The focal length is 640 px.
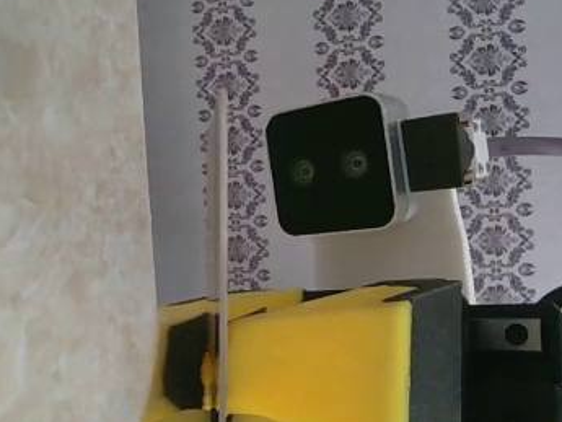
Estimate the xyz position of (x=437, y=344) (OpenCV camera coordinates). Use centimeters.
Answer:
(3.3, 2.9, 14.1)

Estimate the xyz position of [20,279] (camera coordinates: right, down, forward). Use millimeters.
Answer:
(-174, 46, 414)

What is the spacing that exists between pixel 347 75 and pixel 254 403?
1.954ft

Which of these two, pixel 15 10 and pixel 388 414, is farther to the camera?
pixel 15 10

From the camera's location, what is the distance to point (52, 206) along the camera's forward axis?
460 mm

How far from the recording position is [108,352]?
1.771 ft

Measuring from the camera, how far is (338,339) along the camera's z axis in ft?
0.401

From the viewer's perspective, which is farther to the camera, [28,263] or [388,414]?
[28,263]

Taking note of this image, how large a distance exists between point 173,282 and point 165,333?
0.597 m

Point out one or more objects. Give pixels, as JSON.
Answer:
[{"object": "card", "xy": [217, 241]}]

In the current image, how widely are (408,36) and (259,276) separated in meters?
0.293

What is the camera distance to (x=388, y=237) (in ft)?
0.684

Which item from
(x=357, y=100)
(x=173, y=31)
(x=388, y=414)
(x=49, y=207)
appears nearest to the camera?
(x=388, y=414)

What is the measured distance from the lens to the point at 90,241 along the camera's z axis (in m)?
0.518

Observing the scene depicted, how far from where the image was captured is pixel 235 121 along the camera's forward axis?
0.700 meters

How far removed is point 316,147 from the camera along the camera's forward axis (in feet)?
0.678

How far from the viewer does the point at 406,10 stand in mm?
667

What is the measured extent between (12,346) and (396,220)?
11.88 inches
